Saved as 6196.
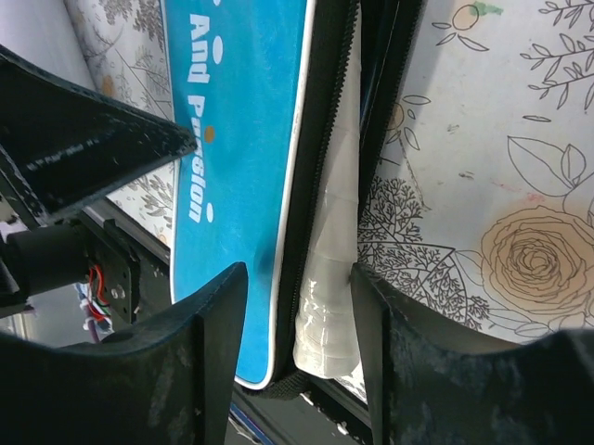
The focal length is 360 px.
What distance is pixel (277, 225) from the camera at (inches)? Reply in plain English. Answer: About 5.6 in.
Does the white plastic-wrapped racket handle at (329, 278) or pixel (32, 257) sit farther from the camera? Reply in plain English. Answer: Pixel (32, 257), by depth.
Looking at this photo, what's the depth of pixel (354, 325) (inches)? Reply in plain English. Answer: The camera is 6.0 in from pixel (354, 325).
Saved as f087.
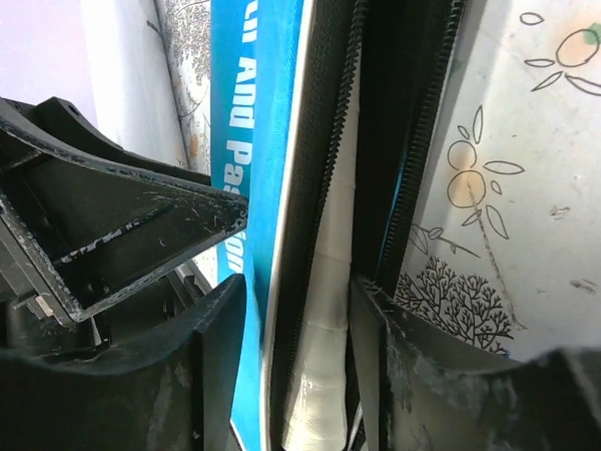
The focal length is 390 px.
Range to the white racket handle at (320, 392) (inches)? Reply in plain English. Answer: The white racket handle at (320, 392) sits about 5.2 in away.
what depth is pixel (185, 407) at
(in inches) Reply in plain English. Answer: That's 2.8 in.
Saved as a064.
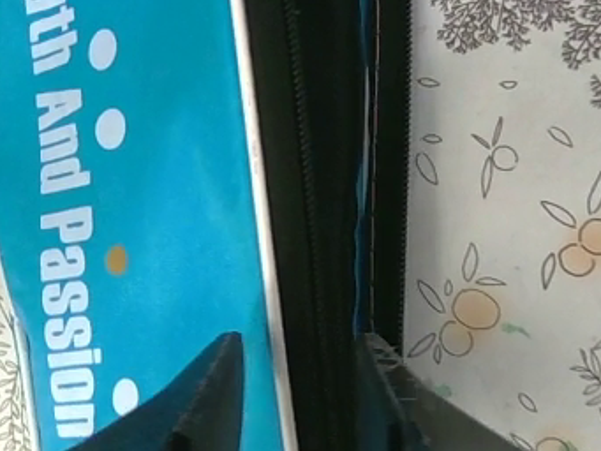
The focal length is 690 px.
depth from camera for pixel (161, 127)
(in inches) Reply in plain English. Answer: The camera is 7.0 in from pixel (161, 127).
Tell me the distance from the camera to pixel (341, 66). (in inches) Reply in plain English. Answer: Approximately 7.0 in.
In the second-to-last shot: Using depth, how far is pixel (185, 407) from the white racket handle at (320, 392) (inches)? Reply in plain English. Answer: My estimate is 2.8 in.
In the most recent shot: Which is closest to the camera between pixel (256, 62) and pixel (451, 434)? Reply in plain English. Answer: The closer one is pixel (451, 434).
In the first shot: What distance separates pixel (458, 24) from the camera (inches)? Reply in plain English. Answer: Roughly 5.0 in.
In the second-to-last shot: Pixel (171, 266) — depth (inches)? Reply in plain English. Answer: Somewhere near 6.4 in.
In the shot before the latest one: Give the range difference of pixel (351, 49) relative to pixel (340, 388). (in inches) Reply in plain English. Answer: Looks like -1.3 in.
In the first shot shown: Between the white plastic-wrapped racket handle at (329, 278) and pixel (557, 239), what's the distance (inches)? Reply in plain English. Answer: approx 3.1 in
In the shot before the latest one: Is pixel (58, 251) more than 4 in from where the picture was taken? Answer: Yes
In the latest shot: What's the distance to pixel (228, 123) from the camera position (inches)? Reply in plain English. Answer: Roughly 6.6 in.
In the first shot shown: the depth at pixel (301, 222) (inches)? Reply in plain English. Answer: The camera is 5.5 in from pixel (301, 222).
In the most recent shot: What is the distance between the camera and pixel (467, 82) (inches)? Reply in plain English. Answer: I'd say 7.4 in.
